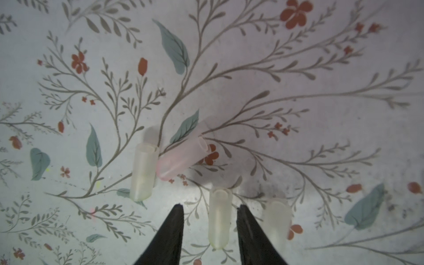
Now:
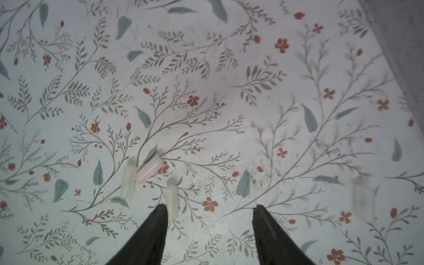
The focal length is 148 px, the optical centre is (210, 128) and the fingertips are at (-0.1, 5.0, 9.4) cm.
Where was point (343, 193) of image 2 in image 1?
out of view
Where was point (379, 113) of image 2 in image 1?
out of view
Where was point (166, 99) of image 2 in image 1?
[228, 6]
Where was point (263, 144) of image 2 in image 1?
out of view
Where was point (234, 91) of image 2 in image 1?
out of view
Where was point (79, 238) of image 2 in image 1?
[76, 231]
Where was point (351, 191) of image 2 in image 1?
out of view
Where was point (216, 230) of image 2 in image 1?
out of view
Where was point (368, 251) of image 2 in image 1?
out of view
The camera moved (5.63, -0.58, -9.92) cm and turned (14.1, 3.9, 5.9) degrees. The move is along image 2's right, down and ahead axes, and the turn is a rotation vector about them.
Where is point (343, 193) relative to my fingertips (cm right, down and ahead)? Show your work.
Match in image 1: out of view, so can't triangulate
Depth ≈ 17.8 cm
Right of the camera ≈ 16.0 cm
Down from the camera ≈ 7.3 cm
From the fingertips = (right, down, depth) − fingertips = (16.0, 7.3, 17.8) − (-0.1, 5.0, 9.4) = (16.1, 2.3, 8.4) cm
Between the fingers? no
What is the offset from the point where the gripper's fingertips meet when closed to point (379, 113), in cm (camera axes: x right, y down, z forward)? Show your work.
Match in image 1: out of view, so can't triangulate
Depth ≈ 17.5 cm
Right of the camera ≈ 20.0 cm
Down from the camera ≈ -1.6 cm
From the fingertips = (right, down, depth) − fingertips = (20.0, -1.6, 17.5) − (-0.1, 5.0, 9.4) = (20.1, -6.6, 8.1) cm
Between the fingers? no
